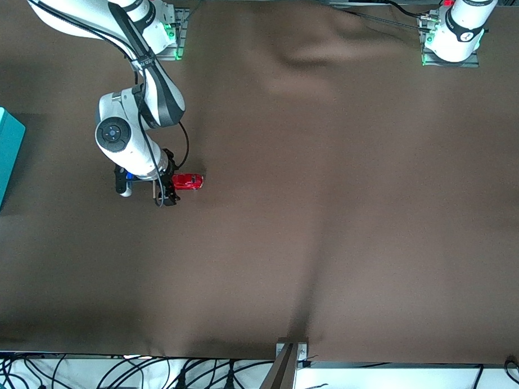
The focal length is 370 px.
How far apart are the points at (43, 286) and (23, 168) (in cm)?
37.8
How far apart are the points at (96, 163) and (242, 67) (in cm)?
55.6
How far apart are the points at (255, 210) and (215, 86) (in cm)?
45.1
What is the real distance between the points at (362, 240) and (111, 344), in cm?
73.3
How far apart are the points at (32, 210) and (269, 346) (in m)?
0.800
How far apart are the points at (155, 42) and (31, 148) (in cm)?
51.5
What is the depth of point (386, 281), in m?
1.016
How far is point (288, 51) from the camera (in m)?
1.246
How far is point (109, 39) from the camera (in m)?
0.691
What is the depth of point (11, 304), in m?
0.997
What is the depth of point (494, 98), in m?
1.198
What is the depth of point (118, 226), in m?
1.067
